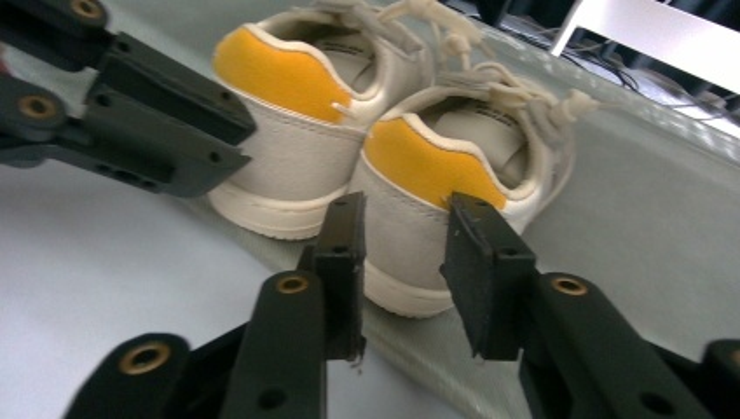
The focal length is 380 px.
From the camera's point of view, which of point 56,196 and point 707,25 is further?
point 707,25

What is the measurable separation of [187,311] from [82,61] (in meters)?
0.08

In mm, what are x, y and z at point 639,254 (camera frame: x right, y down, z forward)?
(133, 22, 185)

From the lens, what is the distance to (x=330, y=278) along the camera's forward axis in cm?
7.0

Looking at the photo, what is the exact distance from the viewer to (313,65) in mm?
116

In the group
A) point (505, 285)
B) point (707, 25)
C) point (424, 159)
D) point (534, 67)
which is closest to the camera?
point (505, 285)

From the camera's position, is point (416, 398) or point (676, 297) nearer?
point (416, 398)

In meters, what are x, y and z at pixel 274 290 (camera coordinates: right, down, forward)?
(-0.016, 0.014, 0.064)

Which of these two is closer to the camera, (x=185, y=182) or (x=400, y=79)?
(x=185, y=182)

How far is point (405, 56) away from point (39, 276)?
0.491 ft

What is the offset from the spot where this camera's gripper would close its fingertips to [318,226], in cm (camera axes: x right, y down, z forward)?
(-2.8, 0.0, 3.4)

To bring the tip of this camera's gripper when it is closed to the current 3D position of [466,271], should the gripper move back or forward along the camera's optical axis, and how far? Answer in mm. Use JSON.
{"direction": "back", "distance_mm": 31}

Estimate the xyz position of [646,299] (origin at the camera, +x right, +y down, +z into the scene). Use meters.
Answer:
(0.124, 0.040, 0.169)

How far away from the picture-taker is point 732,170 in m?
0.25

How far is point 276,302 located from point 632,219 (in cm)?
20.9

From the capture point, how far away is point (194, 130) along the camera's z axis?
103 mm

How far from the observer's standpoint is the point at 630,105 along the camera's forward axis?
27.4 centimetres

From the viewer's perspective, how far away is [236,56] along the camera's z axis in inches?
4.50

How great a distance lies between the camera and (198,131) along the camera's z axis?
4.10 inches

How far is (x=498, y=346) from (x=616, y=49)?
2.12m

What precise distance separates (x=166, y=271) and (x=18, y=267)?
4.8 centimetres

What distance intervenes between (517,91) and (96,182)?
0.552ft

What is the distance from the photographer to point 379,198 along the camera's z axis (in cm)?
10.2

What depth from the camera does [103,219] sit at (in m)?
0.15

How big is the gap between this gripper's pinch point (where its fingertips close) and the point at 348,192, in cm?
3.1

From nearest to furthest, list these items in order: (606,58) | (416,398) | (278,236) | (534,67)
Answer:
(416,398) < (278,236) < (534,67) < (606,58)

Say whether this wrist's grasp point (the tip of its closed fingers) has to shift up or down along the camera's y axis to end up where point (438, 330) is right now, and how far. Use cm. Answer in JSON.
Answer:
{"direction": "down", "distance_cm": 3.9}
